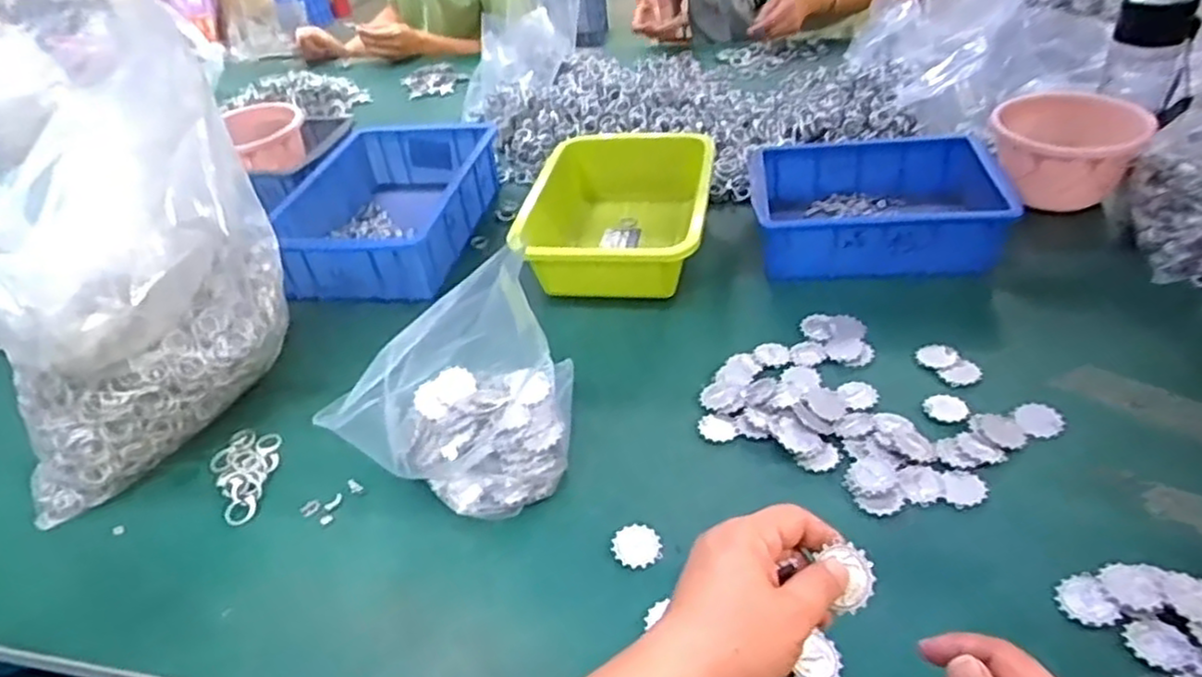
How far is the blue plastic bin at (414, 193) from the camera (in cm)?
88.5
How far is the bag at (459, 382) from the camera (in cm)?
56.9
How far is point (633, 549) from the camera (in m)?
0.527
